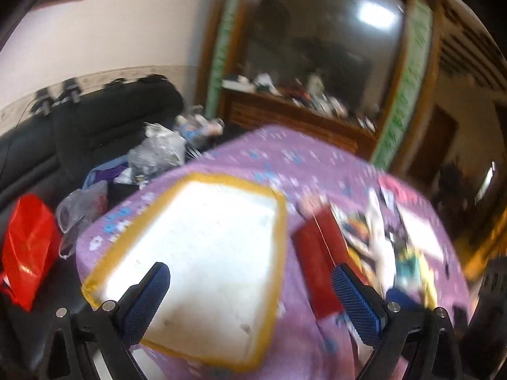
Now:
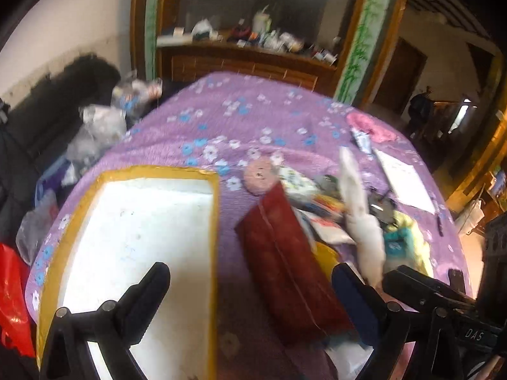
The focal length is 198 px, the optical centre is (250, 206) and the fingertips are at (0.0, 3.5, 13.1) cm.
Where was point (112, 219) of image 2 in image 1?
[194, 206]
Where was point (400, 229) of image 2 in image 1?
[410, 257]
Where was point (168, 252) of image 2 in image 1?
[239, 237]
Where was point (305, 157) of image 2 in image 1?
[342, 201]
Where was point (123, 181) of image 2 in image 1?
[206, 183]
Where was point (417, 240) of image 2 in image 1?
[422, 266]
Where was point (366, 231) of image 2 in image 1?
[383, 251]
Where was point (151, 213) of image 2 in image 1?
[227, 210]
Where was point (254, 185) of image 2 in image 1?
[306, 209]
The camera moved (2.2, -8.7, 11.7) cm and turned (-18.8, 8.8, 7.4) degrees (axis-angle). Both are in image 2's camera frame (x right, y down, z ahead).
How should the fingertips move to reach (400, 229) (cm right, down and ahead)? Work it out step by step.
Match in image 1: (410, 257)
Lens distortion: too large to triangulate
Depth ≈ 23.5 cm
Right of the camera ≈ 22.8 cm
Down from the camera ≈ 3.5 cm
From the fingertips = (right, down, depth) − fingertips = (22.8, 3.5, 23.5) − (0.0, 3.5, 13.1) = (22.8, 0.0, 10.4) cm
Between the fingers? no
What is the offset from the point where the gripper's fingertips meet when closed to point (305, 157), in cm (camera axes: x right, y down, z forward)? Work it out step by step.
Match in image 1: (342, 201)
Lens distortion: too large to triangulate
Depth ≈ 33.5 cm
Right of the camera ≈ 9.7 cm
Down from the camera ≈ -8.8 cm
From the fingertips = (right, down, depth) − fingertips = (9.7, -8.8, 33.5) − (0.0, 3.5, 13.1) = (9.7, -12.3, 20.4) cm
Between the fingers? no
